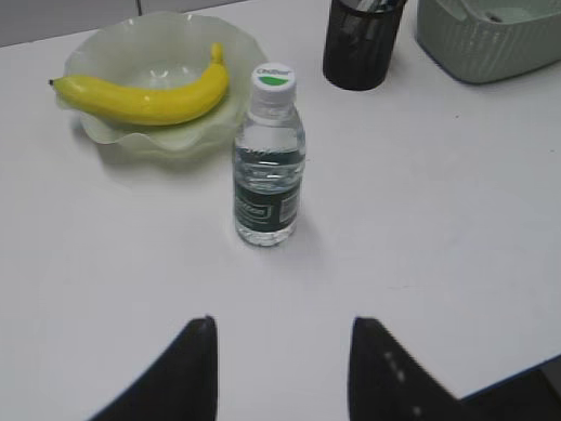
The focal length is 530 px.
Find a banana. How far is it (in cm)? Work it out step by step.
Pixel: (146, 94)
Edge pixels: (79, 109), (228, 76)
Apparent size = √((228 − 79)² + (109 − 76)²) = 153 px
Real size ≈ 15.9 cm
Depth = focal length × real size ÷ apparent size = 530 × 15.9 ÷ 153 = 55.1 cm
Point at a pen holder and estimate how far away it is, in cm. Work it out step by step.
Pixel: (363, 38)
Edge pixels: (328, 25), (394, 42)
Apparent size = √((394 − 328)² + (42 − 25)²) = 68 px
Real size ≈ 7.5 cm
Depth = focal length × real size ÷ apparent size = 530 × 7.5 ÷ 68 = 58.5 cm
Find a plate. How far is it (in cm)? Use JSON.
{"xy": [141, 54], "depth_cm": 60.7}
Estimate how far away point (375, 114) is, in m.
0.595
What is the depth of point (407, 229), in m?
0.498
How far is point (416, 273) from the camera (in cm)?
46.9
